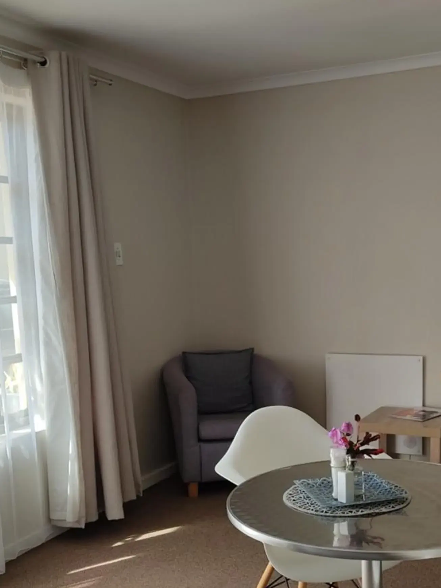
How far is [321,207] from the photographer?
16.4ft

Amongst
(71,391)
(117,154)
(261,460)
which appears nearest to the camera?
(261,460)

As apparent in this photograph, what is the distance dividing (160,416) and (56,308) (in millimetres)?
1393

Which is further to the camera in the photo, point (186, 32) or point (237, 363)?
point (237, 363)

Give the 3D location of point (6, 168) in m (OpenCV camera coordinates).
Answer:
(-0.99, -0.58, 3.77)

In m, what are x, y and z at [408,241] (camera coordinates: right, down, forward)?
(1.12, -0.31, 4.74)

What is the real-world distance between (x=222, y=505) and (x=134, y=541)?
0.69 metres

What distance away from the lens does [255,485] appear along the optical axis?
2.43m

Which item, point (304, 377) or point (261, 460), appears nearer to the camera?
point (261, 460)

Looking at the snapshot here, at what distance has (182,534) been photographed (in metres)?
3.97

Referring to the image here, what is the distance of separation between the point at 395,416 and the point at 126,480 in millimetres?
1546

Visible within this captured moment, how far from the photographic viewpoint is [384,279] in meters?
4.81

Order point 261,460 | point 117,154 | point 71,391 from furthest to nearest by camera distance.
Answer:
1. point 117,154
2. point 71,391
3. point 261,460

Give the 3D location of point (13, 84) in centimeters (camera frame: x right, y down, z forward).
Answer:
(-96, -97, 381)

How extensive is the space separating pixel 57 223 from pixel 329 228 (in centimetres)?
185

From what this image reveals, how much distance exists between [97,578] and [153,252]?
7.05 ft

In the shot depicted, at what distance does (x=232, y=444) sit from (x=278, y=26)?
2.17 m

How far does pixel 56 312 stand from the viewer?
12.6 ft

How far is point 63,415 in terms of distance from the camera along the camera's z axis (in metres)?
3.87

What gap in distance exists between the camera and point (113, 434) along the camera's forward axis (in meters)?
4.01

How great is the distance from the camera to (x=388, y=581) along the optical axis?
3317mm

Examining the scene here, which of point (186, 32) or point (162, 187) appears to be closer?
point (186, 32)

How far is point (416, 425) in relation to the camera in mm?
4180
